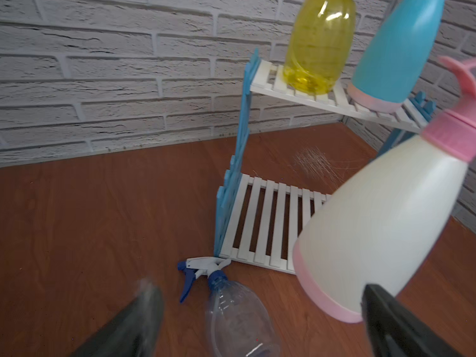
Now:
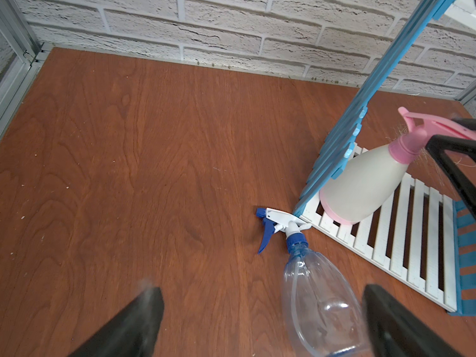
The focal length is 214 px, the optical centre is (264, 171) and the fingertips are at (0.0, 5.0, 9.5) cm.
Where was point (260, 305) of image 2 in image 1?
[192, 352]
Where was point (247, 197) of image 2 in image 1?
[168, 256]
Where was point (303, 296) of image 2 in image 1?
[227, 328]
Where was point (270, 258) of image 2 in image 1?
[198, 304]
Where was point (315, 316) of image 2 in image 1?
[241, 343]
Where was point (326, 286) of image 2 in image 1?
[246, 312]
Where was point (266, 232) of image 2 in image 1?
[187, 281]
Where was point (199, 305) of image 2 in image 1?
out of view
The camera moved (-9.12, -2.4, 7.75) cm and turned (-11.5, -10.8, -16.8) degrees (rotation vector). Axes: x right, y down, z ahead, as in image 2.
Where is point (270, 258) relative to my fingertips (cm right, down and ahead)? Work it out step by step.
Same point in image 1: (198, 304)
Lens distortion: small
With the camera's turn undone = (198, 304) rotated by (11.5, 10.8, 16.8) degrees = (219, 231)
Disparity in x = 219 − 270 = -51 px
Pixels from centre = 219 − 264 = -45 px
Depth = (focal length × move right − pixels from centre × move ahead) ÷ disparity = (214 × (-9.12) − (-45) × 7.75) ÷ (-51) = (-1951.68 − (-348.75)) ÷ (-51) = -1602.93 ÷ (-51) = 31.4 cm
Right of the camera ≈ 1.0 cm
Down from the camera ≈ 11.9 cm
From the fingertips = (right, down, depth) − fingertips = (1.0, 11.9, 31.4) − (0.0, 5.0, 9.5) = (1.0, 6.9, 21.9) cm
If I closed now, would that point be between the fingertips? no
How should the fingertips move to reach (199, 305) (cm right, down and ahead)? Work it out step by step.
Same point in image 1: out of view, so can't triangulate
Depth by eye ≈ 27.1 cm
Right of the camera ≈ -8.2 cm
Down from the camera ≈ 15.7 cm
From the fingertips = (right, down, depth) − fingertips = (-8.2, 15.7, 27.1) − (0.0, 5.0, 9.5) = (-8.2, 10.7, 17.6) cm
If I closed now, would that point be between the fingertips? no
